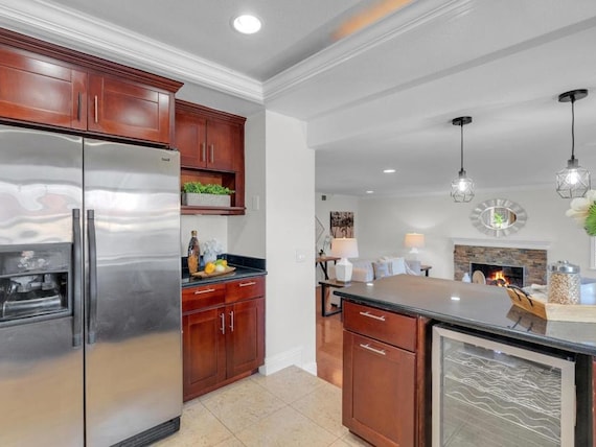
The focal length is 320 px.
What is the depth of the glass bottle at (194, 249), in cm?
278.9
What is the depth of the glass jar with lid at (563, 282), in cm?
150.6
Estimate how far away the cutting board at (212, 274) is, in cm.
266.7
